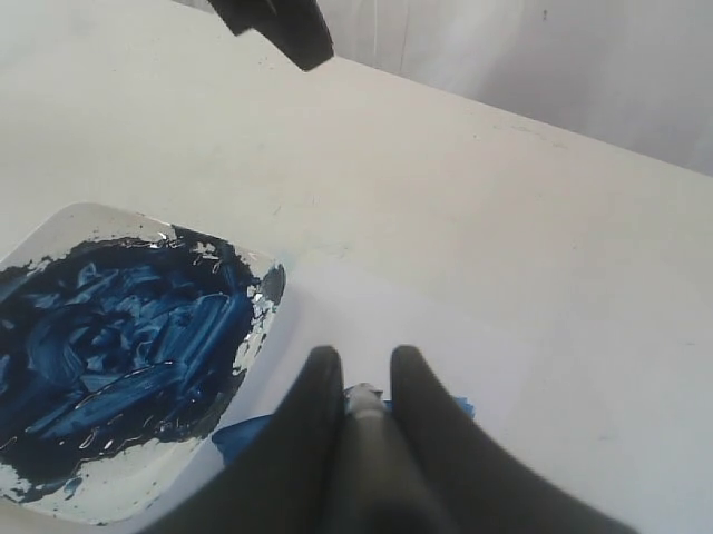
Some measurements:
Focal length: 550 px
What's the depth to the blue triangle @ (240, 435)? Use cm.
Around 39.3 cm.
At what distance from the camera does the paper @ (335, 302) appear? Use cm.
I'd say 48.3 cm.
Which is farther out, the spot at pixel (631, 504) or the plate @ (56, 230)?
The plate @ (56, 230), it's more distant.
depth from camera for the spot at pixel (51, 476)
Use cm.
35.9 cm, roughly.
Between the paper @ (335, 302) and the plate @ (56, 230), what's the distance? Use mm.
Roughly 270 mm.
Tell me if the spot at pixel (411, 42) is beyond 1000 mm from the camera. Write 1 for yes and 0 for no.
0
